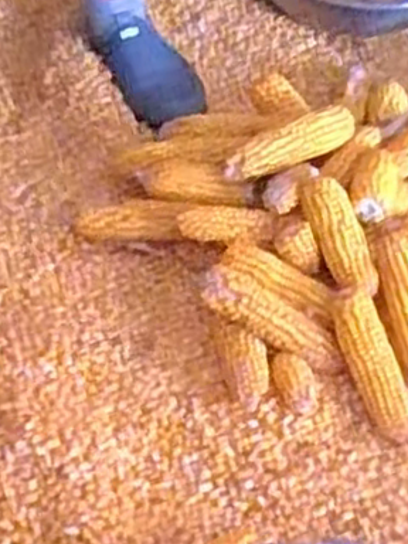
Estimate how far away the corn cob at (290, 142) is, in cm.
103.0
